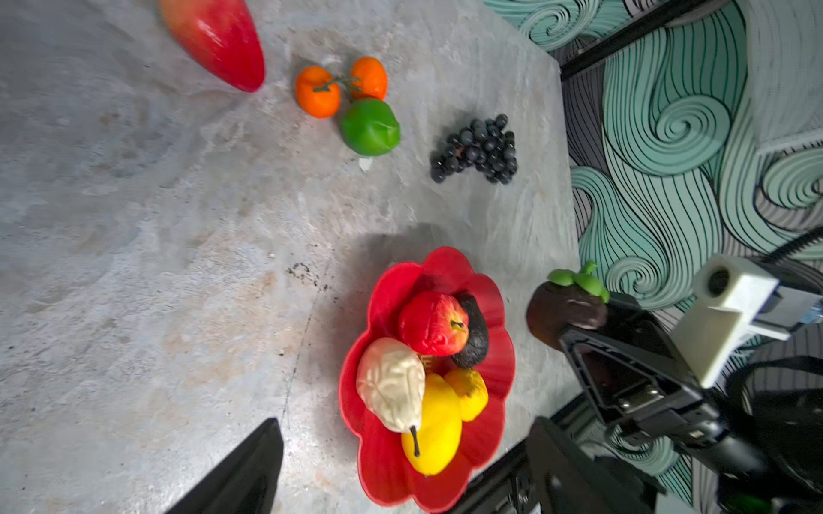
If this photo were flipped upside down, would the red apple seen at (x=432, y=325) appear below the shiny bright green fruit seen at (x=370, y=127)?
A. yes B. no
B.
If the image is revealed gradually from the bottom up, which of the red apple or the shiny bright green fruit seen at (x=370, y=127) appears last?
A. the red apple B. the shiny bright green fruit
B.
